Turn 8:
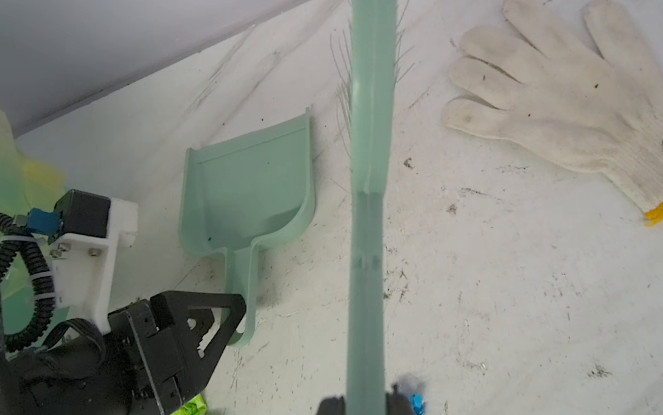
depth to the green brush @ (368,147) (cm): 9.2
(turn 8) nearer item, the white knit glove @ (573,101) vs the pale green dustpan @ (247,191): white knit glove
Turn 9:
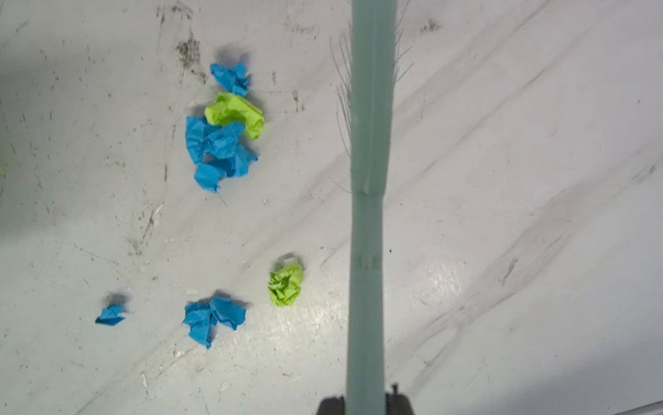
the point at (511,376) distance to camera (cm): 30.9
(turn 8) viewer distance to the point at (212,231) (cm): 42.5
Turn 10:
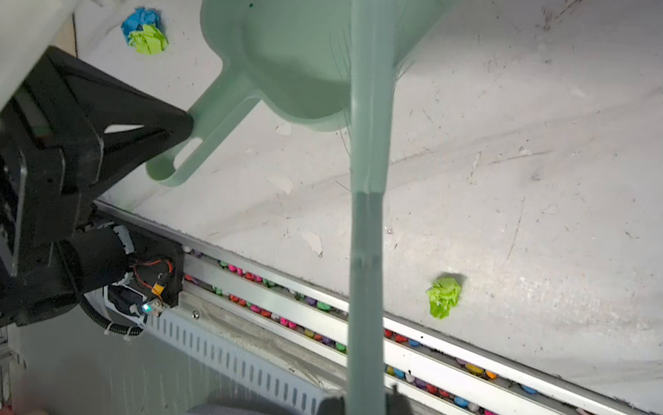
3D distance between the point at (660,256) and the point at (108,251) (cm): 50.0
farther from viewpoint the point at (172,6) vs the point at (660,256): point at (172,6)
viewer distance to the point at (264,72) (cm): 27.1
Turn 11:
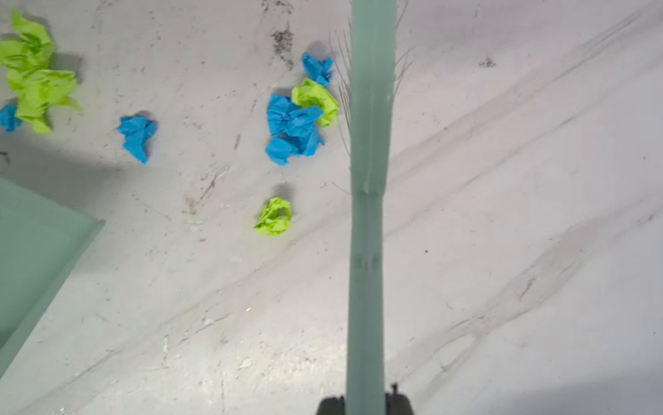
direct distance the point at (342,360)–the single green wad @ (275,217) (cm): 11.4
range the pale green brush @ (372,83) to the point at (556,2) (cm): 29.6
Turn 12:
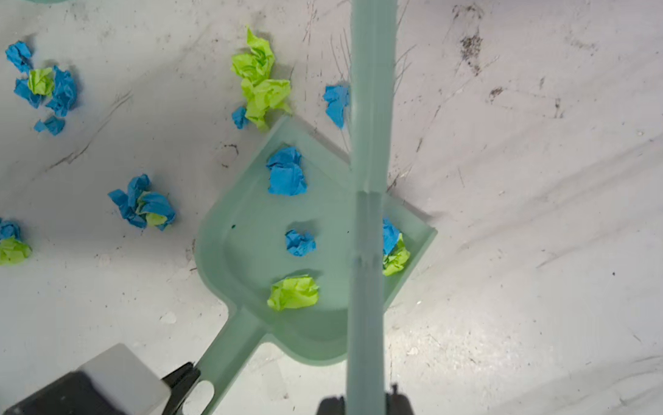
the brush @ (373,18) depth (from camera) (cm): 8.8
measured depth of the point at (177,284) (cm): 39.1
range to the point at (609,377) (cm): 28.9
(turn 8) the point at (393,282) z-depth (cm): 34.1
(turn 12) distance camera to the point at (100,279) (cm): 41.8
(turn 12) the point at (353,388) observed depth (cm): 8.6
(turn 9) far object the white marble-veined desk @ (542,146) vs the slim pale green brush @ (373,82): white marble-veined desk
